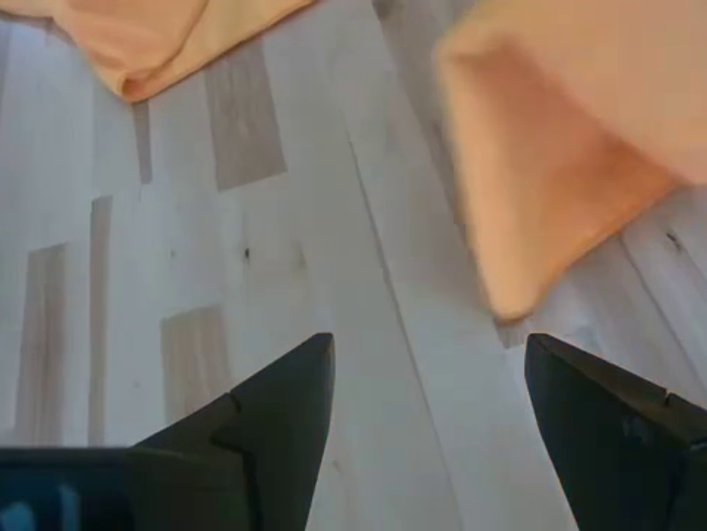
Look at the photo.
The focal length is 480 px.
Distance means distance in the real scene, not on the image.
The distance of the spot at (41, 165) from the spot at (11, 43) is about 5.9 in.
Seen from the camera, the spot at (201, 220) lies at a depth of 11.9 in.
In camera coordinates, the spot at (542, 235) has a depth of 9.1 in.
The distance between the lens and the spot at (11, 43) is 16.5 in.
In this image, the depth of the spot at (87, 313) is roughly 11.5 in.
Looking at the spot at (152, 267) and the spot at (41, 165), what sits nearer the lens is the spot at (152, 267).
